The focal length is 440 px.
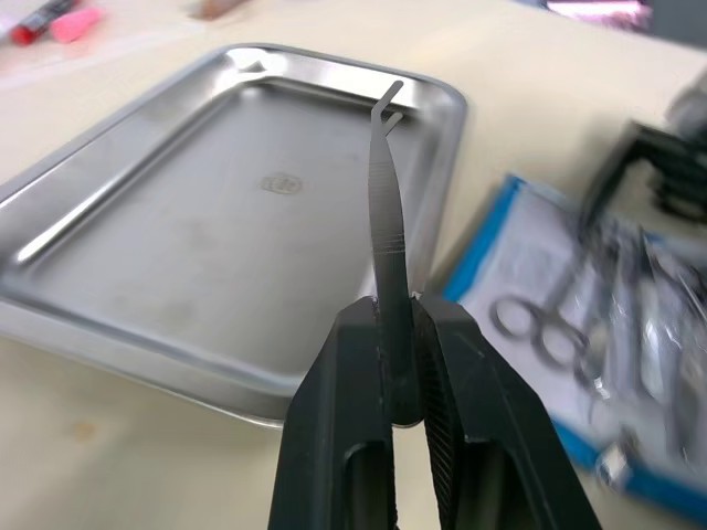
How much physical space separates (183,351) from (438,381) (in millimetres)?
144

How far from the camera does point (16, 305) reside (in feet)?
0.589

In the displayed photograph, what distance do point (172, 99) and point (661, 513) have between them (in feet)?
1.172

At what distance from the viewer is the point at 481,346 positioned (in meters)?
0.072

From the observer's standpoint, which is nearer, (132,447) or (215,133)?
(132,447)

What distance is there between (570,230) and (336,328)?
22.3cm

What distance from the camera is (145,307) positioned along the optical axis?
201mm

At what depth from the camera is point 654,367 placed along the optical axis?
0.192 m

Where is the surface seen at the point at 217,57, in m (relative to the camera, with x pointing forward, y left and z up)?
(0.351, 0.114, 0.169)

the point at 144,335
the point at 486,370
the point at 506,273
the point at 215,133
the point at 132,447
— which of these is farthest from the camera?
the point at 215,133

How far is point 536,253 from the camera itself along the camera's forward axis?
243 mm

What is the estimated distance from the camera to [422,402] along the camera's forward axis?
0.081 meters

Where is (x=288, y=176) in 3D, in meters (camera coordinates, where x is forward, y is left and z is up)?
(0.286, 0.044, 0.058)

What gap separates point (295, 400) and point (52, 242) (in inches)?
8.59

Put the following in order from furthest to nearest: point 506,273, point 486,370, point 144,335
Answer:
point 506,273 → point 144,335 → point 486,370

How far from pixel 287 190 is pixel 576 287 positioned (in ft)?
0.575

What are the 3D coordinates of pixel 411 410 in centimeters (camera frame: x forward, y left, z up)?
(8.2, -1.1, -2.8)

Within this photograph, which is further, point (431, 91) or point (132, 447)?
point (431, 91)

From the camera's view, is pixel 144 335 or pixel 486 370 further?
pixel 144 335

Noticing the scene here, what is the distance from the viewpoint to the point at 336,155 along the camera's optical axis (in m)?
0.307

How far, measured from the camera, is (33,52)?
41.1 cm

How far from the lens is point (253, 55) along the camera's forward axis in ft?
1.212

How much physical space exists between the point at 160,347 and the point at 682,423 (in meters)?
0.219
